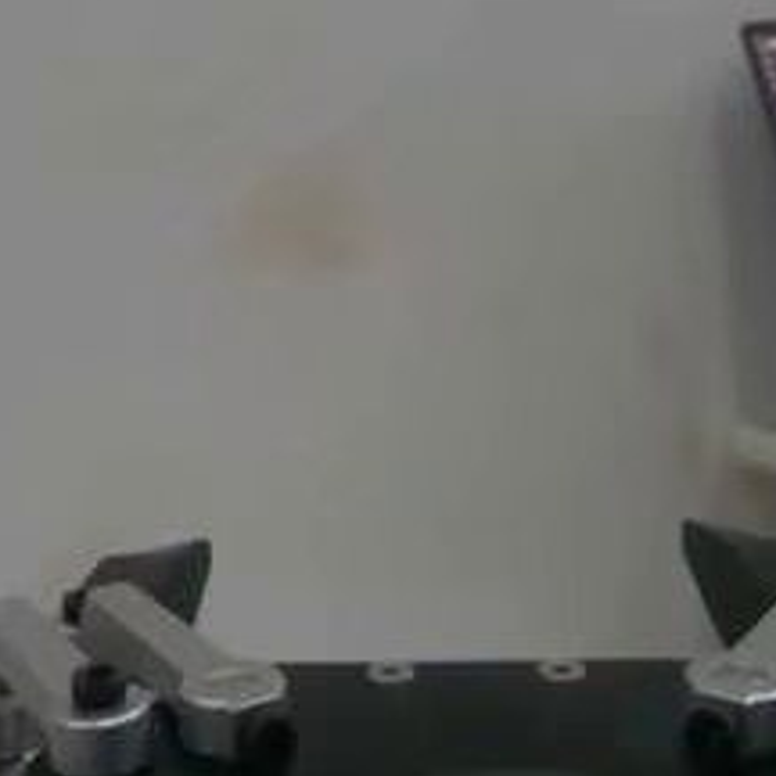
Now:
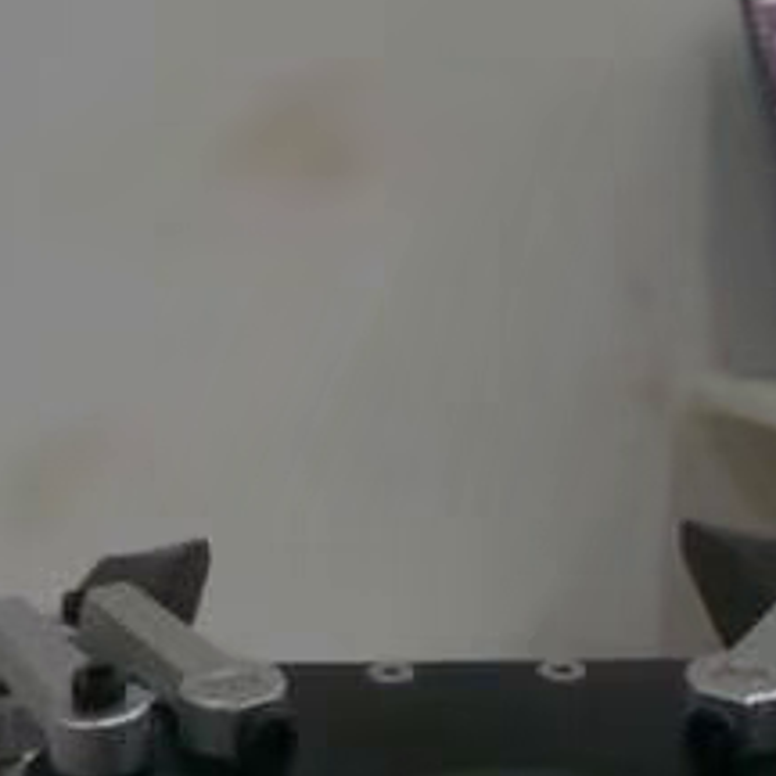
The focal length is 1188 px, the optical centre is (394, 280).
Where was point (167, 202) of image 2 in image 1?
[180, 291]
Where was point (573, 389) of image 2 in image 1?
[602, 450]
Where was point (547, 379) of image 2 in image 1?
[575, 441]
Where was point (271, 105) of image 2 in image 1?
[279, 186]
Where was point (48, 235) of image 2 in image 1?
[63, 332]
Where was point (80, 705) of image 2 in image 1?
on the gripper
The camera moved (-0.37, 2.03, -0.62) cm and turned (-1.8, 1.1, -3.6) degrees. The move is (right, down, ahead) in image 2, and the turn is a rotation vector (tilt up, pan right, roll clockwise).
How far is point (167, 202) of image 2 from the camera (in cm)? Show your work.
Match in image 1: (180, 291)
Lens distortion: small
Corrected for the turn = (180, 291) rotated by (1.8, -1.1, 3.6) degrees = (157, 239)
Shift in y = 239 − 202 = 37 px
Pixels from centre = 239 − 280 = -41 px
Depth = (focal length × move down − pixels from centre × move ahead) / shift = (1188 × 2.03 − (-41) × (-0.62)) / 37 = (2411.64 − 25.42) / 37 = 2386.22 / 37 = 64.5 cm
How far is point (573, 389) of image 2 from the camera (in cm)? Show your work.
Match in image 1: (602, 450)
Lens distortion: small
Corrected for the turn = (602, 450) rotated by (1.8, -1.1, 3.6) degrees = (568, 424)
Shift in y = 424 − 389 = 35 px
Pixels from centre = 424 − 280 = 144 px
Depth = (focal length × move down − pixels from centre × move ahead) / shift = (1188 × 2.03 − 144 × (-0.62)) / 35 = (2411.64 − (-89.28)) / 35 = 2500.92 / 35 = 71.5 cm
